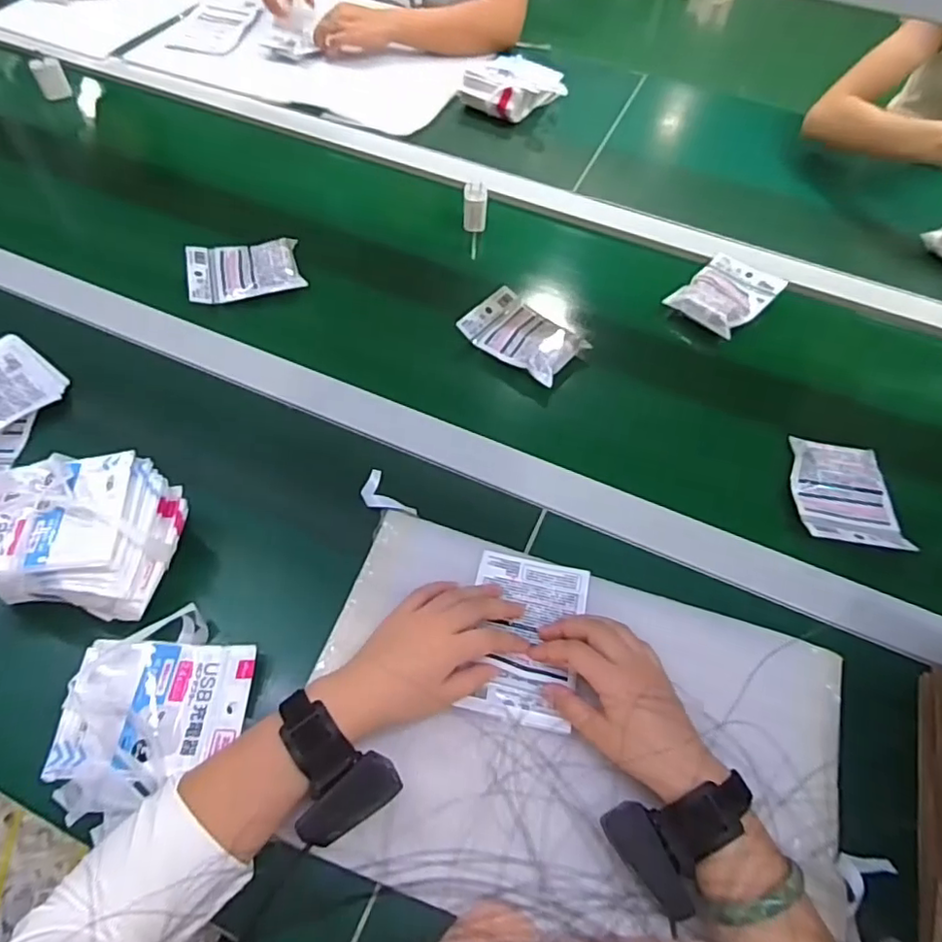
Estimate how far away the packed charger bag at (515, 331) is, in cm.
70.9
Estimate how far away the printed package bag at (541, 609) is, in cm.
51.2
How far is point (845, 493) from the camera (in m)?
0.594
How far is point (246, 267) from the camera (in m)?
0.740
